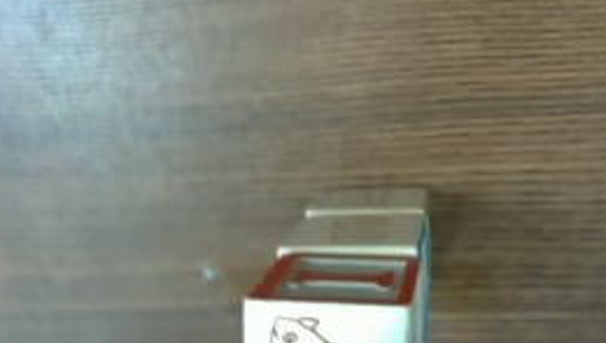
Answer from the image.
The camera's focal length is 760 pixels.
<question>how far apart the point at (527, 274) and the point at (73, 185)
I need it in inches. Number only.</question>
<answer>5.4</answer>
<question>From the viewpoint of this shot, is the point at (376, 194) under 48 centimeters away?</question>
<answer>yes</answer>
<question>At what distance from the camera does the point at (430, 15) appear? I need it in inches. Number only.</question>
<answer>8.1</answer>
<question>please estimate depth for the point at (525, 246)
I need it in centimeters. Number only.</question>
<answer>21.2</answer>
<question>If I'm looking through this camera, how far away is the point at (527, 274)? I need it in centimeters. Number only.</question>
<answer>21.3</answer>
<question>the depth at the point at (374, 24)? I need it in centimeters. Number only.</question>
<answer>21.0</answer>
